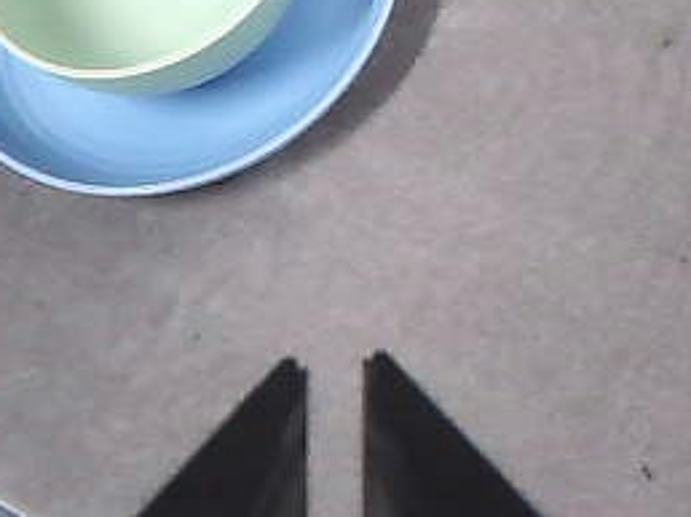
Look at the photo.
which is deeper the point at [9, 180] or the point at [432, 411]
The point at [9, 180].
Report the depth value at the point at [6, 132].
47.2 centimetres.
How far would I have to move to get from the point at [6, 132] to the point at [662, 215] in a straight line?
25.1 centimetres.
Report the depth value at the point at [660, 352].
40.6 centimetres.
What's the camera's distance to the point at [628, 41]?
44.5 centimetres.
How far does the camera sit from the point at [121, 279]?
46.1 centimetres.
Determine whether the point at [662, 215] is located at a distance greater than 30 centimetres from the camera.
Yes.
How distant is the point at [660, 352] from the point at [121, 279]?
19.7 centimetres.
